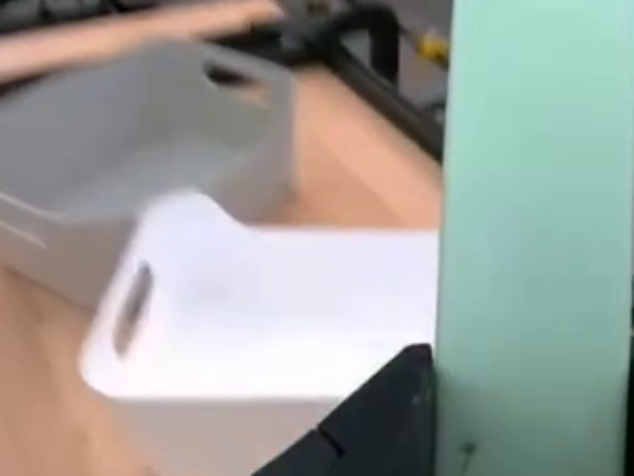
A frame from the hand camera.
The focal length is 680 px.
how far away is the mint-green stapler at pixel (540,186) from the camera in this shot It's 9.0 centimeters away.
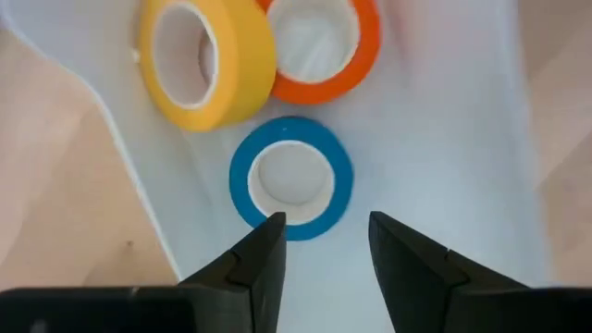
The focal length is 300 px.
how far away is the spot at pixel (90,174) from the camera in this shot It's 17.8 centimeters away.
